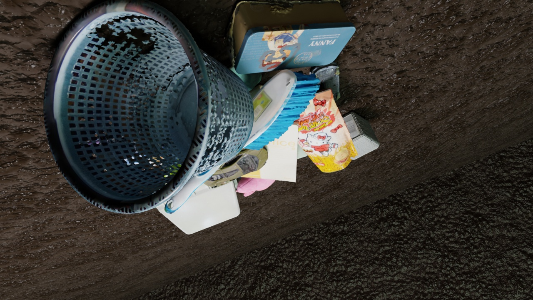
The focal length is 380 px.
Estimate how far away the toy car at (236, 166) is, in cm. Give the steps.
Opposite edges: (204, 182), (268, 155)
Actual size across the line of sight ≈ 14.7 cm
Apparent size = √((268 - 204)² + (182 - 155)²) = 69 px
Distance = focal length × actual size / apparent size = 380 × 14.7 / 69 = 81.0 cm
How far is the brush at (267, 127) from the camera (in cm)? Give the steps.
Opposite edges: (290, 71), (172, 213)
Actual size across the line of sight ≈ 29.4 cm
Apparent size = √((290 - 172)² + (213 - 71)²) = 185 px
Distance = focal length × actual size / apparent size = 380 × 29.4 / 185 = 60.4 cm
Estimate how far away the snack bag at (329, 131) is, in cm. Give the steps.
Opposite edges: (315, 94), (345, 167)
Actual size across the line of sight ≈ 16.3 cm
Apparent size = √((345 - 315)² + (167 - 94)²) = 79 px
Distance = focal length × actual size / apparent size = 380 × 16.3 / 79 = 78.4 cm
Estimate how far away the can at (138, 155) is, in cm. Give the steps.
Opposite edges: (92, 153), (184, 159)
Actual size across the line of sight ≈ 17.0 cm
Apparent size = √((184 - 92)² + (159 - 153)²) = 92 px
Distance = focal length × actual size / apparent size = 380 × 17.0 / 92 = 70.2 cm
